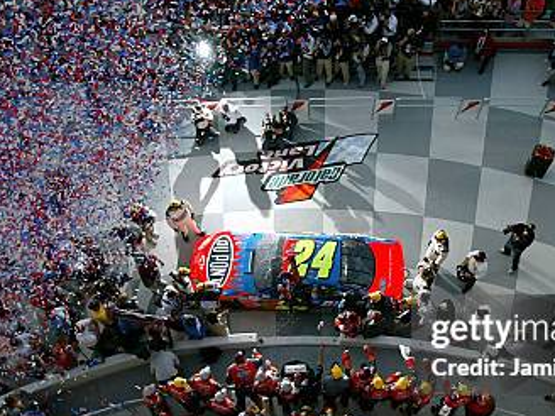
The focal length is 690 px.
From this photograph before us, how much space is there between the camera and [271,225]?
555 inches

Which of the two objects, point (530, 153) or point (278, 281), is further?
point (530, 153)

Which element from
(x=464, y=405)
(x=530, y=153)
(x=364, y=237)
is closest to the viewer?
(x=464, y=405)

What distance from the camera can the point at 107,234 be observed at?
44.4 feet

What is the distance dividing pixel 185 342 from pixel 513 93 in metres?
9.50

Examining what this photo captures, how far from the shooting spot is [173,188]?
48.7ft

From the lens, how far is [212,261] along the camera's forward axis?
40.9 feet

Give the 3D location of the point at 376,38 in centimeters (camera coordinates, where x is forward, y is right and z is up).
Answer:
(1575, 228, 389)

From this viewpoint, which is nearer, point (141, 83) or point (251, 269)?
point (251, 269)

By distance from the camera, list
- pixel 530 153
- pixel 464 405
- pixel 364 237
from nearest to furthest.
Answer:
1. pixel 464 405
2. pixel 364 237
3. pixel 530 153

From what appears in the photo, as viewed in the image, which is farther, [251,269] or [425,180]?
[425,180]

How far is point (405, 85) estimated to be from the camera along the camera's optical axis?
641 inches

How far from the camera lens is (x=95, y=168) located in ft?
47.1

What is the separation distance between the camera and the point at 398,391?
10.7 meters

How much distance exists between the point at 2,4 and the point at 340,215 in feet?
29.6

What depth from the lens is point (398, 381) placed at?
35.0 feet

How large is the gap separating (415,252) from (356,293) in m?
2.15

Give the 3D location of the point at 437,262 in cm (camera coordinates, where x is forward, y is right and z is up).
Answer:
(1200, 284, -98)

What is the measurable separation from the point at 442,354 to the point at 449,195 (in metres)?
3.95

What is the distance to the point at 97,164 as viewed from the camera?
14403mm

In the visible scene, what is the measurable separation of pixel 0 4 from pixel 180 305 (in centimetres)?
870

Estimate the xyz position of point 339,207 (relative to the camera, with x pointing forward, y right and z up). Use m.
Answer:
(14.29, 1.30, 0.01)

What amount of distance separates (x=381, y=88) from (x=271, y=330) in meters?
6.78
